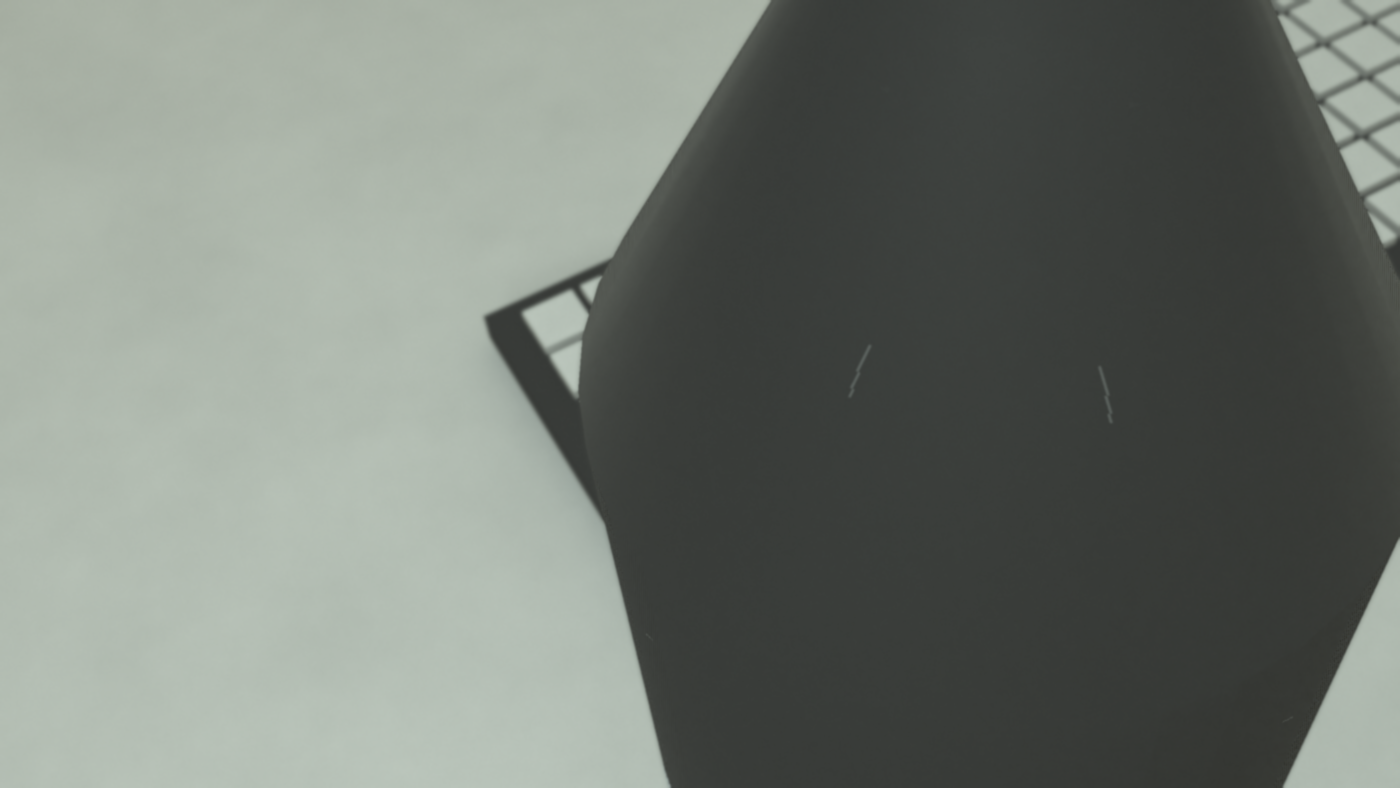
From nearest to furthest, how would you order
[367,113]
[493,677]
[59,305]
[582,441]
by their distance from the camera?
[493,677], [582,441], [59,305], [367,113]

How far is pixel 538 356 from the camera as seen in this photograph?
46.2 cm

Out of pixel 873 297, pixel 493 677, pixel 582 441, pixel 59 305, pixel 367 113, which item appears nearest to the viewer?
pixel 873 297

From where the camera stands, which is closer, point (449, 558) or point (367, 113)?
point (449, 558)

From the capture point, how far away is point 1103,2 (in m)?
0.116

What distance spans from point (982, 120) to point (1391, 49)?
438mm

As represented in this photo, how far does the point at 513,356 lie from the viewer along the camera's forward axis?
18.26 inches

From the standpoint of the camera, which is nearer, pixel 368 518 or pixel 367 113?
pixel 368 518

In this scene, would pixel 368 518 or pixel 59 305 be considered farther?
pixel 59 305

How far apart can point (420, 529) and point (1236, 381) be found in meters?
0.337

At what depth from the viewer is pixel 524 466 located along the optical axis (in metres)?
0.456

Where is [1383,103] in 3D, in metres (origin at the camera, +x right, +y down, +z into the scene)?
(0.208, -0.088, 0.490)

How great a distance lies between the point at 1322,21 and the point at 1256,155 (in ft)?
1.405

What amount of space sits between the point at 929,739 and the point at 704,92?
420mm

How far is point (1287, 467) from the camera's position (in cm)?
13.9

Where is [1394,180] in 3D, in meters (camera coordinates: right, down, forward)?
(0.205, -0.063, 0.475)

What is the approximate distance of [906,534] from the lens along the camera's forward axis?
0.453 feet

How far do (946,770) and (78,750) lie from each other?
0.322 meters

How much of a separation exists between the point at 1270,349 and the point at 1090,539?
2.2 cm

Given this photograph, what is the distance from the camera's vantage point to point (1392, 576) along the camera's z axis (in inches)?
16.15

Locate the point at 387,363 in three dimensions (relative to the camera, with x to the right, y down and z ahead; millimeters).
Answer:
(-94, -9, 484)

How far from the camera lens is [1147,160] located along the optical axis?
0.405 feet

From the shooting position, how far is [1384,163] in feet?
1.559
